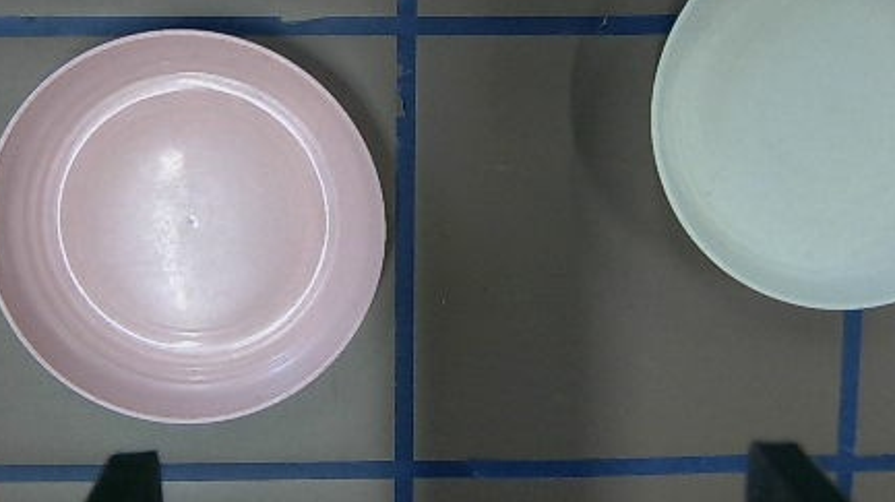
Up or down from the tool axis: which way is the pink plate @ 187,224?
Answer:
In the gripper frame, the vertical direction toward the pink plate @ 187,224 is down.
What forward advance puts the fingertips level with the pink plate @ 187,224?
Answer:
Along where the gripper points, the separation between its tips and the pink plate @ 187,224 is 13.3 in.
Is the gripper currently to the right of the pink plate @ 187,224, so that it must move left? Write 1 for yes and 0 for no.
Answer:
1
